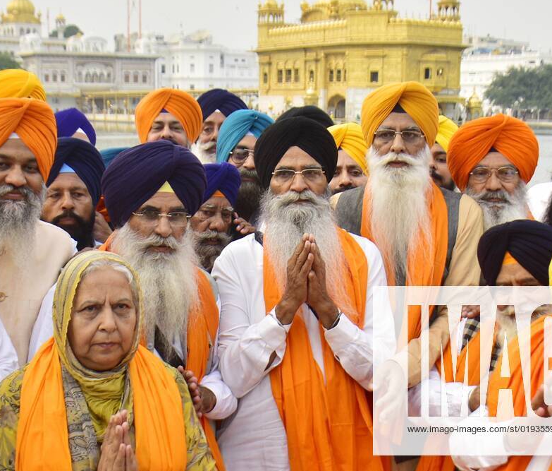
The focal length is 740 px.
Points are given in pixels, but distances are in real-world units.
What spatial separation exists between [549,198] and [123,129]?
29.0 m

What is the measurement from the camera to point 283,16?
124ft

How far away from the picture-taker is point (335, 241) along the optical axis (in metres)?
2.11

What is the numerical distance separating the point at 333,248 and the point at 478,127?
961 millimetres

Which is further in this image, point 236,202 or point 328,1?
point 328,1

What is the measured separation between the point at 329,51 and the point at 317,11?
4665mm

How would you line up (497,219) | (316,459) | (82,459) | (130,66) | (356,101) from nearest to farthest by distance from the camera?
(82,459) < (316,459) < (497,219) < (356,101) < (130,66)

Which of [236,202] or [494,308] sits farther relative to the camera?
[236,202]

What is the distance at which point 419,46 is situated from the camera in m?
32.9

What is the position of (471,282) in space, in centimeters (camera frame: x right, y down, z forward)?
(60, 14, 223)

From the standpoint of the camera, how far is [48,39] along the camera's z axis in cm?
5304

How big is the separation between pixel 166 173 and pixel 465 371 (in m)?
0.98

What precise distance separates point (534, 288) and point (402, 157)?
774mm

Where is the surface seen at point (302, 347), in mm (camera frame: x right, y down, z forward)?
(71, 305, 2010)

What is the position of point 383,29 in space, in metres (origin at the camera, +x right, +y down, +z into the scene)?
(4.78, -9.18, 32.89)

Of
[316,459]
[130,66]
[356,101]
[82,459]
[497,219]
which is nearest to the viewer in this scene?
[82,459]

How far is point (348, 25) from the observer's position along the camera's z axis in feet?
111

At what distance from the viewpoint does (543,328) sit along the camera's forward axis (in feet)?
5.80

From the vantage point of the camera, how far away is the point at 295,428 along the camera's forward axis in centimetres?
197

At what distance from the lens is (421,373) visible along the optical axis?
2125mm

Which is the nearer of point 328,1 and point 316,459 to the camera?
point 316,459

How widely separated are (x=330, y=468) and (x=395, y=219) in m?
0.87

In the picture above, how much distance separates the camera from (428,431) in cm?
210
